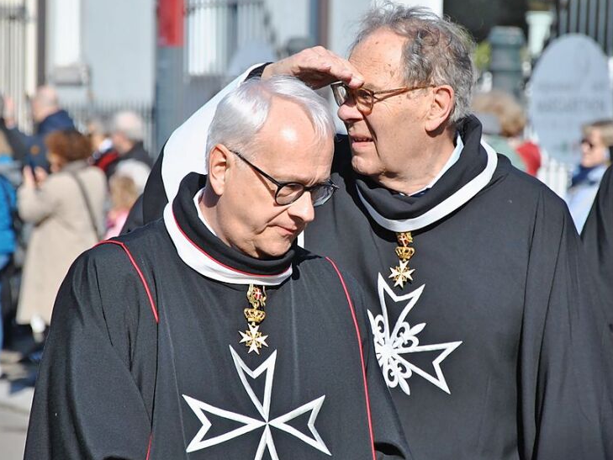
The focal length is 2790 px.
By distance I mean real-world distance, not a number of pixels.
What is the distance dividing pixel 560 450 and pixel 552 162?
15969 millimetres

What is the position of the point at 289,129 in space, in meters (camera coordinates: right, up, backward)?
(-0.03, 0.19, -5.34)

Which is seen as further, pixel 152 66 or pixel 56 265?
pixel 152 66

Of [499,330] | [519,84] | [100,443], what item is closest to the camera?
[100,443]

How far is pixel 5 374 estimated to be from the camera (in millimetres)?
20360

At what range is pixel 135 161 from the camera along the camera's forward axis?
1833 cm

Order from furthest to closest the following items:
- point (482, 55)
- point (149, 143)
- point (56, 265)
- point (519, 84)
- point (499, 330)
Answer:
point (482, 55) → point (149, 143) → point (519, 84) → point (56, 265) → point (499, 330)

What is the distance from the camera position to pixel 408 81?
655 cm

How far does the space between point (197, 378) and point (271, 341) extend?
25cm

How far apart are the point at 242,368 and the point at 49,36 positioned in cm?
2718

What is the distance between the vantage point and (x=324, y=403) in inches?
215

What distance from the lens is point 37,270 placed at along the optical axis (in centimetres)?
1855

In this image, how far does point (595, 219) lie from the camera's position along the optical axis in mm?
8266

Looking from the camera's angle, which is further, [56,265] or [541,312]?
[56,265]

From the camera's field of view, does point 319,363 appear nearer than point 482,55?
Yes

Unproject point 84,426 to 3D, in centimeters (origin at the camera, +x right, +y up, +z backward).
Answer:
(-40, -36, -506)

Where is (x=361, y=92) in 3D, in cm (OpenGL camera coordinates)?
(13, 32, -657)

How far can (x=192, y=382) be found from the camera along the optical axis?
5.22 metres

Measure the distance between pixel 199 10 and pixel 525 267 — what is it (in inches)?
785

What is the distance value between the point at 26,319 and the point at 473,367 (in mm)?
12253

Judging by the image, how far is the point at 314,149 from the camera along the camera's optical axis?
538cm

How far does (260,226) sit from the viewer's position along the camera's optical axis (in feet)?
17.5

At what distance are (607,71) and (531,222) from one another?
9.94m
